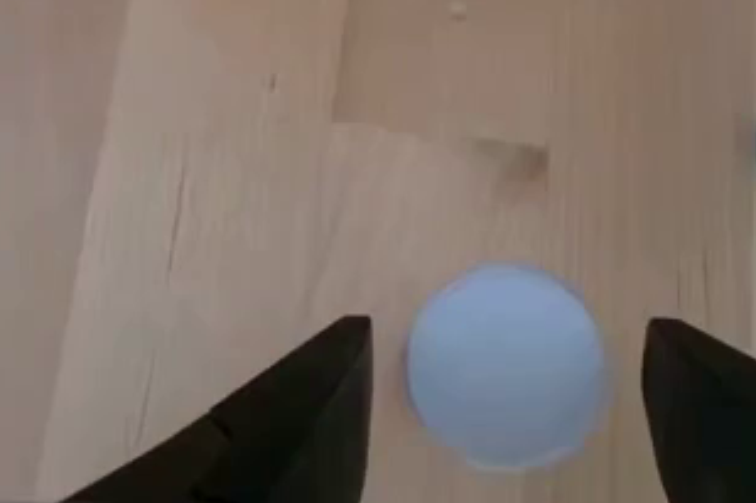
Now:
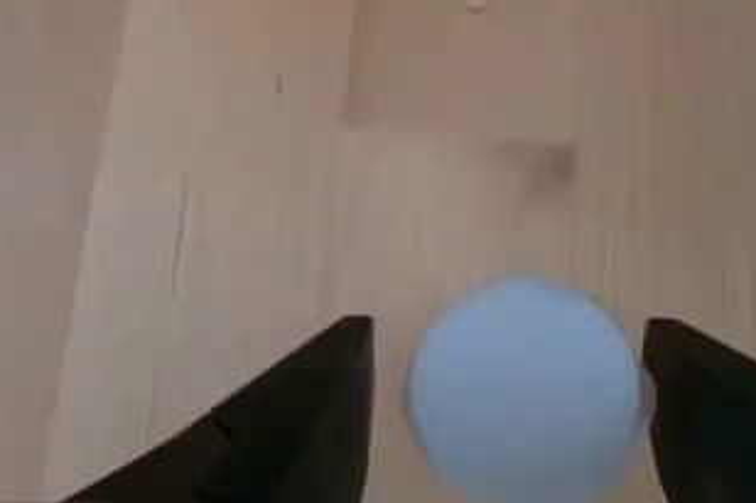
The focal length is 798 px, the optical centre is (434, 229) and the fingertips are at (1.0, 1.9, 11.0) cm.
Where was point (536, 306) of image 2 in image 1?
[517, 292]
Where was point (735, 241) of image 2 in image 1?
[691, 238]
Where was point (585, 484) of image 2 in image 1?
[555, 456]
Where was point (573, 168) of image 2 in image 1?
[545, 166]
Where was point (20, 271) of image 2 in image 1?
[21, 260]
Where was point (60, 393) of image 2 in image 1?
[57, 382]
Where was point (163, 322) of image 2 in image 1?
[159, 309]
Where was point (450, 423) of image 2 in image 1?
[443, 401]
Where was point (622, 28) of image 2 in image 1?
[592, 37]
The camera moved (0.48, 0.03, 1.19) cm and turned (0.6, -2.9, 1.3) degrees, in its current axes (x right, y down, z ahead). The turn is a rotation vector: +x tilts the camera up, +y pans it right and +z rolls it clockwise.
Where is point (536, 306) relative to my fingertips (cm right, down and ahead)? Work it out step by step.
Match in image 1: (517, 292)
Lens distortion: small
Corrected for the turn = (517, 292) rotated by (-0.6, 2.9, -1.3) degrees = (560, 298)
Parallax in x = 560 − 536 = 24 px
Pixels from centre = 560 − 434 = 126 px
Depth = (focal length × move right − pixels from centre × move ahead) / parallax = (798 × 0.48 − 126 × 1.19) / 24 = (383.04 − 149.94) / 24 = 233.1 / 24 = 9.7 cm
Right of the camera = (x − centre x) × depth / focal length = (536 − 434) × 9.7 / 798 = 1.2 cm
Down from the camera = (y − centre y) × depth / focal length = (306 − 229) × 9.7 / 798 = 0.9 cm
From the fingertips = (right, down, depth) − fingertips = (1.2, 0.9, 9.7) − (1.0, 1.9, 11.0) = (0.2, -1.0, -1.3) cm
Would closing now pinch that exact spot? maybe
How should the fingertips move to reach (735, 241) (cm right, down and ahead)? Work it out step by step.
Match in image 1: (691, 238)
Lens distortion: small
Corrected for the turn = (691, 238) rotated by (-0.6, 2.9, -1.3) degrees = (737, 240)
Parallax in x = 737 − 735 = 2 px, too small to triangulate
Depth by eye ≈ 15.4 cm
Right of the camera = (x − centre x) × depth / focal length = (735 − 434) × 15.4 / 798 = 5.8 cm
Down from the camera = (y − centre y) × depth / focal length = (241 − 229) × 15.4 / 798 = 0.2 cm
From the fingertips = (right, down, depth) − fingertips = (5.8, 0.2, 15.4) − (1.0, 1.9, 11.0) = (4.8, -1.7, 4.4) cm
Would closing now pinch that exact spot? no
